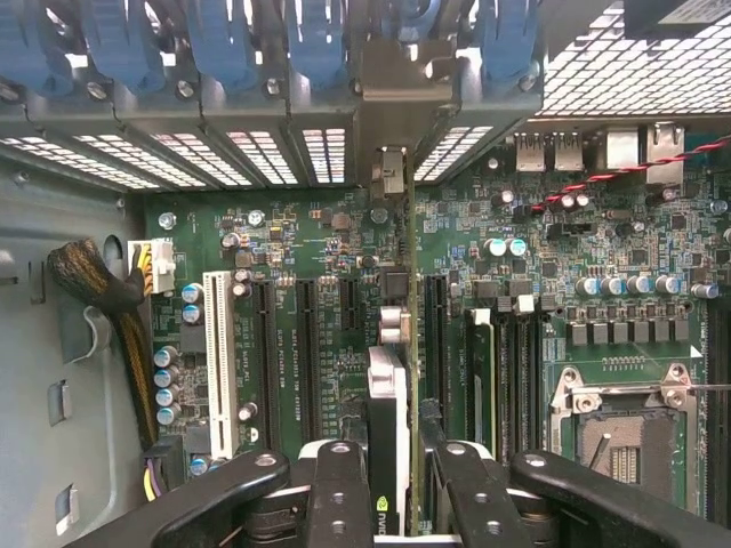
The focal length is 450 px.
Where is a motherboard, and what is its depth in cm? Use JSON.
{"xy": [562, 314], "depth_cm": 22.3}
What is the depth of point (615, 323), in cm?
21.8
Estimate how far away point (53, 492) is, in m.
0.152
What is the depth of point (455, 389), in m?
0.221
